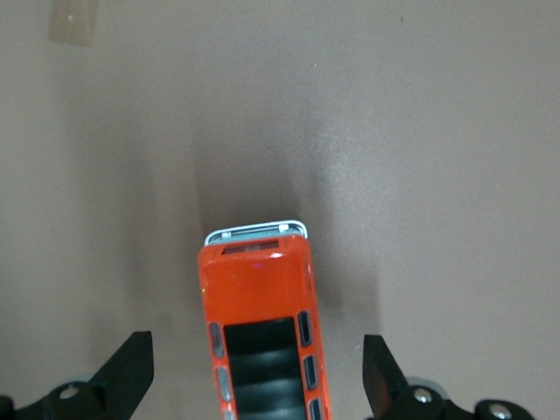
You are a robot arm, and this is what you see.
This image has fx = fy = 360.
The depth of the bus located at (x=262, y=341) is 13 centimetres.
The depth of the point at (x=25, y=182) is 18 centimetres.
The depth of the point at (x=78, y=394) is 11 centimetres.
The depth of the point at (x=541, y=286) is 19 centimetres.
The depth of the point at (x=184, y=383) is 19 centimetres.
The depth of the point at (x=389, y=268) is 19 centimetres.
